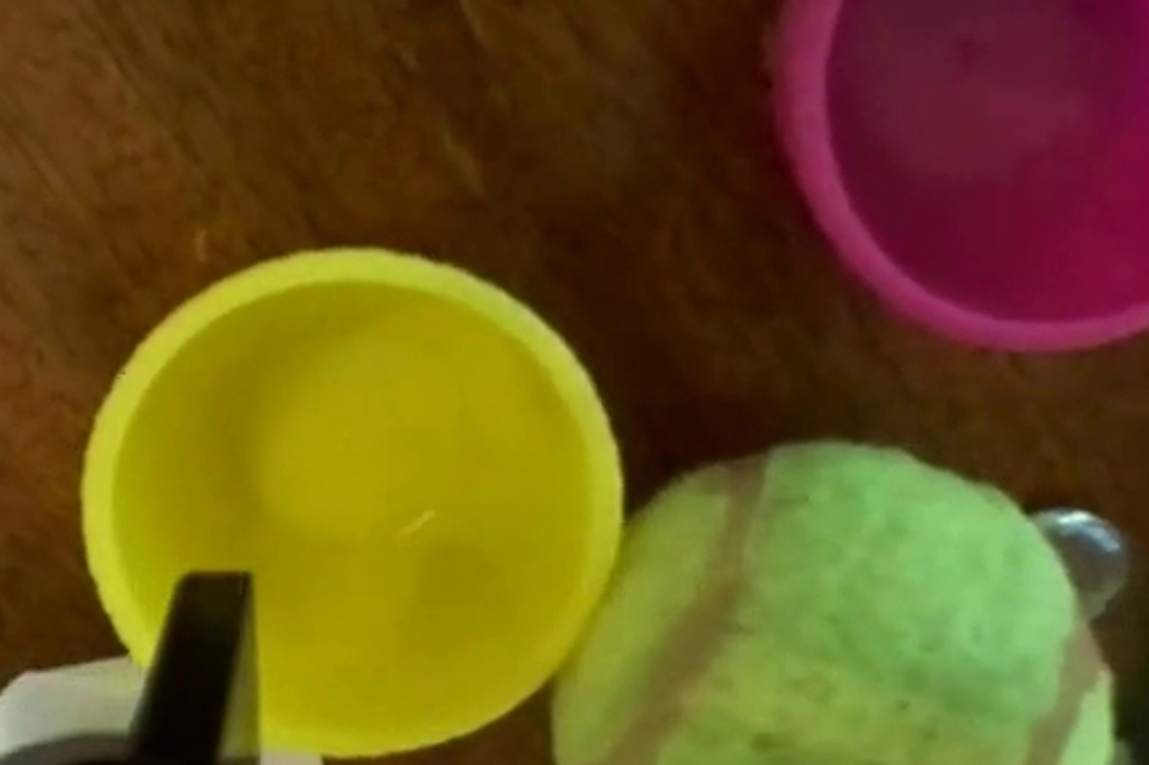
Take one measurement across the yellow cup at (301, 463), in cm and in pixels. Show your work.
Physical span: about 6.0 cm
Edge pixels: (135, 349), (571, 649)
Span in pixels = sqrt((571 - 135)^2 + (649 - 349)^2) = 529 px
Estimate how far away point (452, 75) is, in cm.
20.1
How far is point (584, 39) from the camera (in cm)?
20.1
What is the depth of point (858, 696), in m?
0.166
